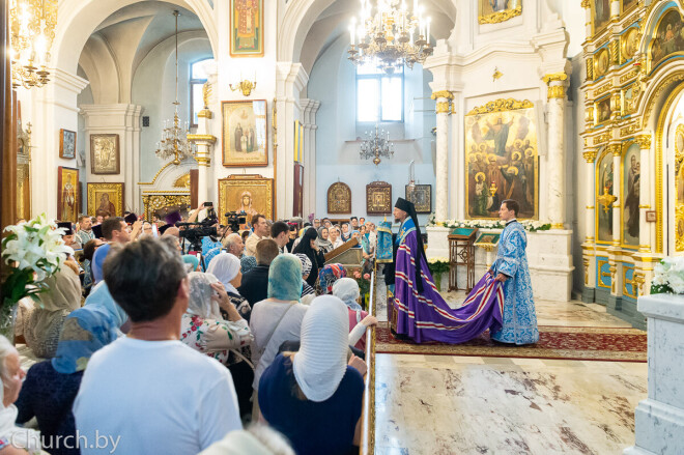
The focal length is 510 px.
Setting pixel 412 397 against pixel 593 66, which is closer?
pixel 412 397

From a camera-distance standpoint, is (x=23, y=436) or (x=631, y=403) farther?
(x=631, y=403)

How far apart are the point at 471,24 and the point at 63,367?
11.9m

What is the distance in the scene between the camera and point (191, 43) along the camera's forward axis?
1978 cm

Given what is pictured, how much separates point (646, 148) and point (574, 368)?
407 centimetres

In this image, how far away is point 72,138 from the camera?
13.8 m

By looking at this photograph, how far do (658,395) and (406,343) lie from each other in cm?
343

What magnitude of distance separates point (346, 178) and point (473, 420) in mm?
17086

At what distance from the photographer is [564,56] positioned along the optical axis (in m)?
10.1

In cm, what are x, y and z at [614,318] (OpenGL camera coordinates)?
(441, -148, -823)

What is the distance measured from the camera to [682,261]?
3.31 meters

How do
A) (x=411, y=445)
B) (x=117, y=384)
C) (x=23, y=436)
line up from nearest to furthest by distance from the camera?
(x=117, y=384) → (x=23, y=436) → (x=411, y=445)

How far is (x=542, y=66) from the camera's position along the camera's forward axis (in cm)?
1034

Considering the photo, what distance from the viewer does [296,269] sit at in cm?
300

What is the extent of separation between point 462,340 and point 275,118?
8388 mm

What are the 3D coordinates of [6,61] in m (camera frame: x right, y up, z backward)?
(-1.40, 0.69, -2.12)

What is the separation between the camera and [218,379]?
4.07 ft

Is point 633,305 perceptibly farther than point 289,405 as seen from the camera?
Yes

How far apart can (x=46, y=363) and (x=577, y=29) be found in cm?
1207

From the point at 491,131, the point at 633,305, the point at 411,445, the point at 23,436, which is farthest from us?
the point at 491,131

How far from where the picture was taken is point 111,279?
134 cm

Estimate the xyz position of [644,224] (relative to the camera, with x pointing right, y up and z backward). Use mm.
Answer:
(4545, 47, -7641)

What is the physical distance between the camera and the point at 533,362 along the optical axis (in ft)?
18.5
